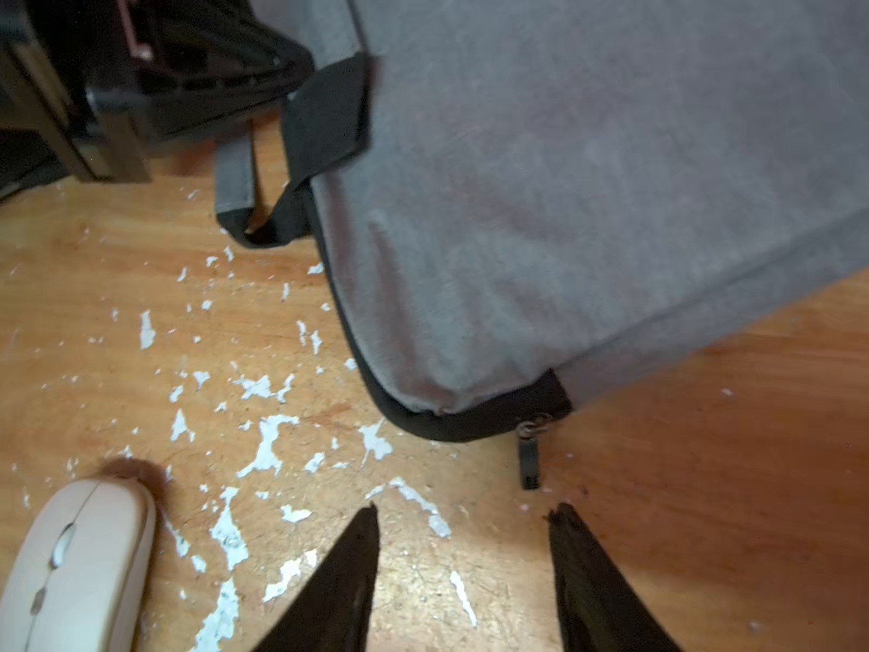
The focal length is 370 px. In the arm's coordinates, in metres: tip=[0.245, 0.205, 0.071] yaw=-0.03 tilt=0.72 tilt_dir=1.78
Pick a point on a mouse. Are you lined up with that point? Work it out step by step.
Mouse: pixel (74, 565)
Going straight down, the gripper lands at: (499, 489)
Offset right in the image ~ -0.177 m
Offset up in the image ~ -0.032 m
Image right, in the arm's axes = (cos(yaw), sin(yaw)) = (cos(-0.03), sin(-0.03)) = (1.000, -0.030)
Image up, in the arm's axes = (-sin(yaw), cos(yaw)) = (0.030, 1.000)
Move = offset right * image right + offset up * image up = -0.177 * (1.000, -0.030) + (-0.032) * (0.030, 1.000) = (-0.178, -0.027) m
New position = tip + move = (0.245, 0.205) + (-0.178, -0.027) = (0.067, 0.178) m
Distance to move = sqrt((-0.178)**2 + (-0.027)**2) = 0.180 m
Lined up (within 0.02 m)? 0.180 >= 0.02, so no
